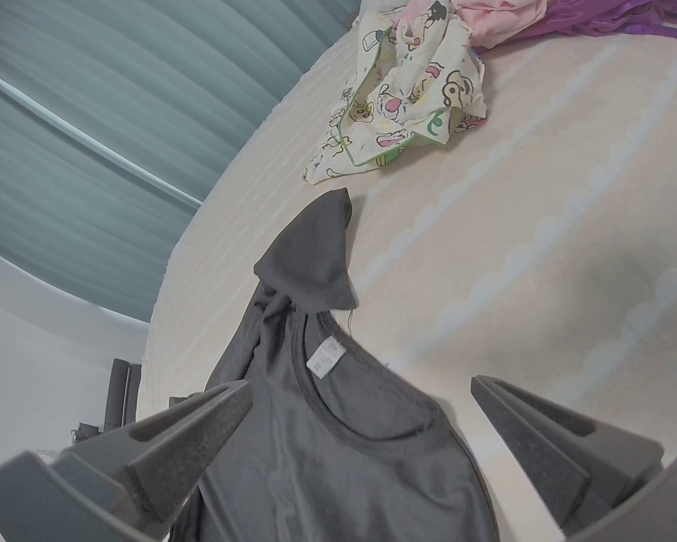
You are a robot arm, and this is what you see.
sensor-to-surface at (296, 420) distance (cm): 19
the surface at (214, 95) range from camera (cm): 108
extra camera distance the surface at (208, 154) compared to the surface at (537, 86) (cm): 116
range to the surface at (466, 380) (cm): 13
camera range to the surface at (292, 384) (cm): 21
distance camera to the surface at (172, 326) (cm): 66
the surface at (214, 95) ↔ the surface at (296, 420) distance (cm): 156
